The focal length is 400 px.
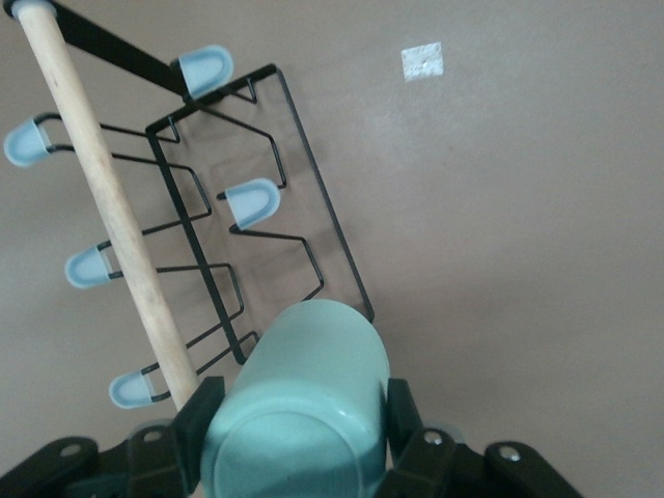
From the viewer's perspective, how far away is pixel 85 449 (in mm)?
105

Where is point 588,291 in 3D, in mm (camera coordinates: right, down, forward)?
(196, 31, 307)

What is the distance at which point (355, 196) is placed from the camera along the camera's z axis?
33.3 centimetres

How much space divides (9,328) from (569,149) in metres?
0.557

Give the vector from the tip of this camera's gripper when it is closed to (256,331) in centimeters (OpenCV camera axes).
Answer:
(-6.0, 1.4, 20.2)

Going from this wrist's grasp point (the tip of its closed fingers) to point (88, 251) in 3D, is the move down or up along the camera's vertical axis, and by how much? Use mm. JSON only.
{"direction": "up", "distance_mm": 59}

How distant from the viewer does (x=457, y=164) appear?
1.033 feet

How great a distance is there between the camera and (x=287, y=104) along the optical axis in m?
0.334

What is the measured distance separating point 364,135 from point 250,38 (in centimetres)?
12.7

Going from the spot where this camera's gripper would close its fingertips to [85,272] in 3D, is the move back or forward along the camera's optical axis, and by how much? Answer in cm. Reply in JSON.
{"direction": "forward", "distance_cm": 4.7}

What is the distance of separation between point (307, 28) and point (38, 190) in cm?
30.4

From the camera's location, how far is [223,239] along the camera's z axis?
36.0 centimetres

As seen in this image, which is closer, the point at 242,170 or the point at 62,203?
the point at 242,170

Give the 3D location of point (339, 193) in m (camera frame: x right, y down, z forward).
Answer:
(0.004, -0.048, 0.335)

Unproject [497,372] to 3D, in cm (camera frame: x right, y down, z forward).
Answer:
(13.4, 10.0, 32.8)

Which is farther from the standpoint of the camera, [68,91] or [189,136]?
[189,136]

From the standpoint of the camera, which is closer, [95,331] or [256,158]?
[256,158]

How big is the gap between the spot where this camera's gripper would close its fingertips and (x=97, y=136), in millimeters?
147

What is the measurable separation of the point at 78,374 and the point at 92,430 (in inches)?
2.44

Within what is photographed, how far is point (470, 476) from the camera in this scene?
103 mm

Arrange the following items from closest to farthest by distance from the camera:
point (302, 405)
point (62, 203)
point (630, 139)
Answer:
point (302, 405)
point (630, 139)
point (62, 203)

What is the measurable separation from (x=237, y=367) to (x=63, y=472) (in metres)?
0.285

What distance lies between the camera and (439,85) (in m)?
0.310

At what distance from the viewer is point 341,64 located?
0.323m

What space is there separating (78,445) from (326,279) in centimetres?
25.0

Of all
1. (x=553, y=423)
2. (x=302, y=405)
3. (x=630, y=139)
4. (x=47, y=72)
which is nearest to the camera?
(x=302, y=405)

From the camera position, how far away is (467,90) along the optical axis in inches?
12.08
